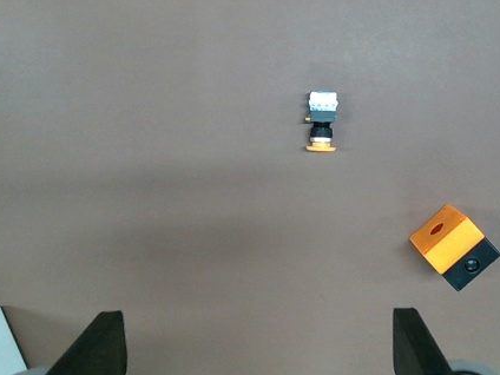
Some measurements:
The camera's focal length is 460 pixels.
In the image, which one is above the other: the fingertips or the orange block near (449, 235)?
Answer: the orange block near (449, 235)
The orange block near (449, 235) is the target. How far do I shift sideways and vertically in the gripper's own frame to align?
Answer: right 20.9 cm, down 8.6 cm
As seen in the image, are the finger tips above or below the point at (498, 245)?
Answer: below
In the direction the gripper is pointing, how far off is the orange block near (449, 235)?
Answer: 37.8 cm
